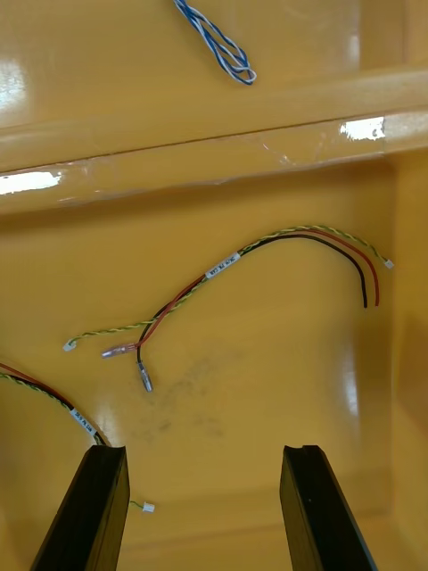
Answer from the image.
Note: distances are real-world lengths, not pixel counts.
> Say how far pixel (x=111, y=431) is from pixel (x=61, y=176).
7.2 in.
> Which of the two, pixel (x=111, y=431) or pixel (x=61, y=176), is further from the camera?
Pixel (x=111, y=431).
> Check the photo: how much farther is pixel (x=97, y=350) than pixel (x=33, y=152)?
3.7 in.
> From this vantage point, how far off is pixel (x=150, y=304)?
8.7 in.
